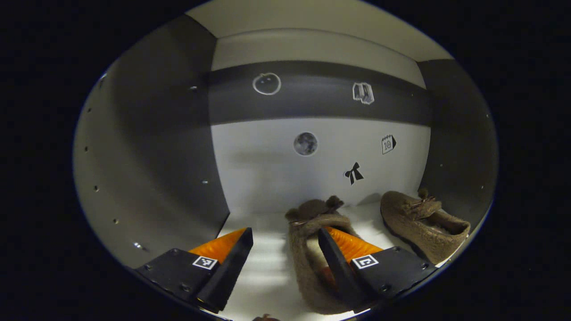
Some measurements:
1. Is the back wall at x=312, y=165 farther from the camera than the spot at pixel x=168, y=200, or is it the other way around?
The back wall at x=312, y=165.
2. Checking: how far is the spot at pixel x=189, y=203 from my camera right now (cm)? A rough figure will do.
~15 cm.
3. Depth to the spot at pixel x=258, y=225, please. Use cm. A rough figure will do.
~23 cm.
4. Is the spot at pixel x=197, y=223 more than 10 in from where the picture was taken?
No.
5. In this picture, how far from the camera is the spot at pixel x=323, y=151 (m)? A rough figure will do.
~0.23 m.
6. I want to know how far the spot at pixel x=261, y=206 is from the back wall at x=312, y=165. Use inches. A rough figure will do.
~5 in.
